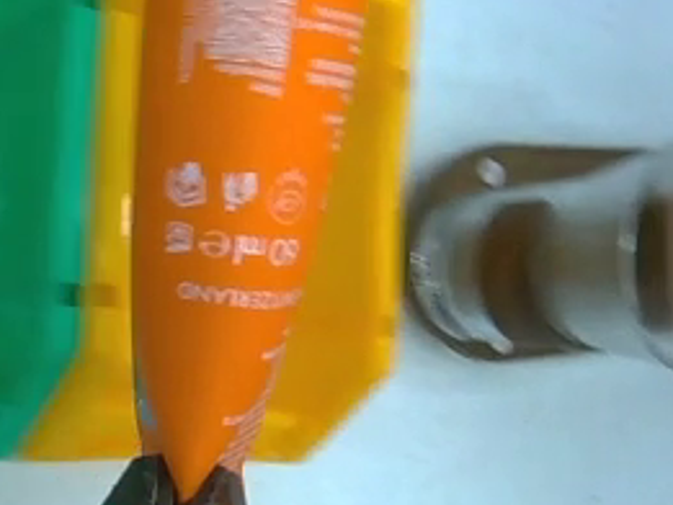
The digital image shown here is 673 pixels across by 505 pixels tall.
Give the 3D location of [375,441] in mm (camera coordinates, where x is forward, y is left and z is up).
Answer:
(462, -17, -87)

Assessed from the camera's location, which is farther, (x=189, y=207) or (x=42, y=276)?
(x=42, y=276)

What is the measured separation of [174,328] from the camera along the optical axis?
12.8 cm

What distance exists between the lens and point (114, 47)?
30.5cm

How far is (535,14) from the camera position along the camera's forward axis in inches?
21.03

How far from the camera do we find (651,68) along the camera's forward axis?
590 mm

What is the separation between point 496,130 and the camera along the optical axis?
0.515m

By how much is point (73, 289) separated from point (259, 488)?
0.532 ft

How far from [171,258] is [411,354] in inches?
14.11

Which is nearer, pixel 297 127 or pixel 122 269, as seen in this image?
pixel 297 127

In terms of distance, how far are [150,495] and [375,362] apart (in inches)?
9.78

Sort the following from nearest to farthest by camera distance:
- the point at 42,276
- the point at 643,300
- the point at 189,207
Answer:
1. the point at 189,207
2. the point at 42,276
3. the point at 643,300

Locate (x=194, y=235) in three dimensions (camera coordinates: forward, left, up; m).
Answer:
(0.126, 0.018, 0.002)

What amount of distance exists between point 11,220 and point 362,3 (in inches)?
8.83

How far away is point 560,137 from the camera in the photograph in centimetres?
54.4

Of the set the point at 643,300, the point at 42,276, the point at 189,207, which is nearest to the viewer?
the point at 189,207

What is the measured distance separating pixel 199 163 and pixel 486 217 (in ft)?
1.000

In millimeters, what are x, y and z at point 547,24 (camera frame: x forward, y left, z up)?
(540, -104, 113)

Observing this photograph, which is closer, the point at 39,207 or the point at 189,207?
the point at 189,207

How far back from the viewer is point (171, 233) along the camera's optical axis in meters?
0.126

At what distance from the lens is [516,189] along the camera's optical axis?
1.432ft

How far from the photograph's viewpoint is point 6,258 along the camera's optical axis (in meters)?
0.325

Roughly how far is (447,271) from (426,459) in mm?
104
